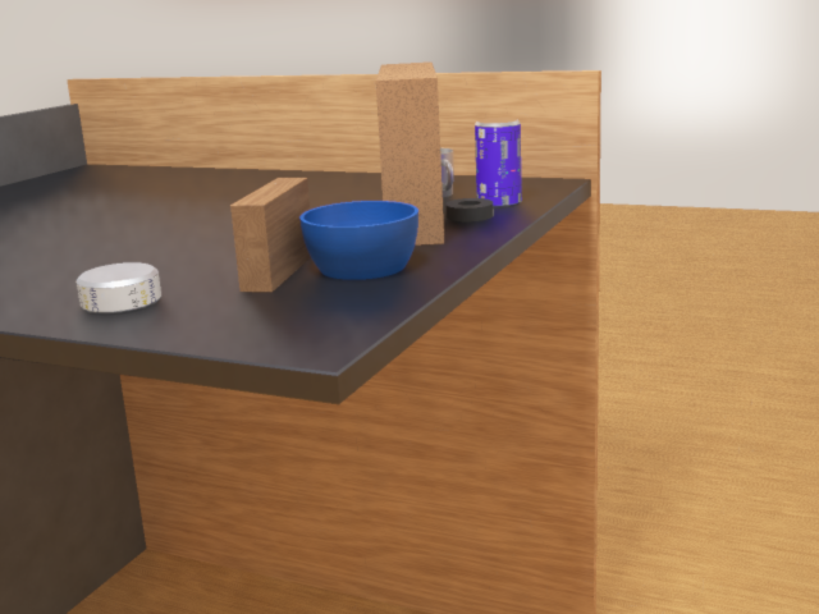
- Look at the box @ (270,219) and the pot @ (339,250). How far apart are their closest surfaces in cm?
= 0.9
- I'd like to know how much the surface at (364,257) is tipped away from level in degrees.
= 73
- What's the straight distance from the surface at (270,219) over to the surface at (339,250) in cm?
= 8.2
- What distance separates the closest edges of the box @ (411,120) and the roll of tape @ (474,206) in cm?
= 0.8
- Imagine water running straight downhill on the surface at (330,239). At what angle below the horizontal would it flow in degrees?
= 84
